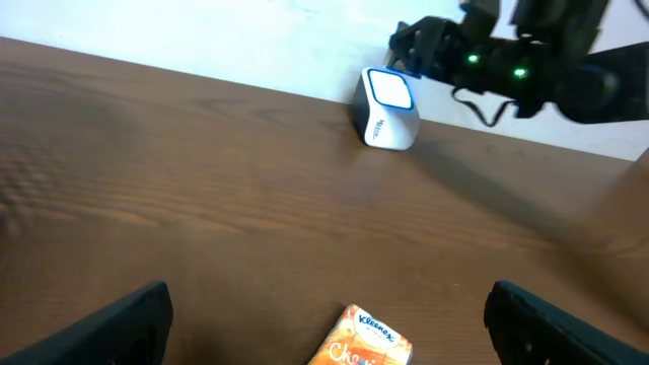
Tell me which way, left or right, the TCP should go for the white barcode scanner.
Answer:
Right, that's it.
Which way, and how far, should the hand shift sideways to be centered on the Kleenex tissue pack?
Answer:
Roughly 3.1 cm to the right for the Kleenex tissue pack.
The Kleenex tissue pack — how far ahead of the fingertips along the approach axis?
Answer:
8.6 cm or so.
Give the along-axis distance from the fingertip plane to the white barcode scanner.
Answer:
I'd say 41.9 cm.
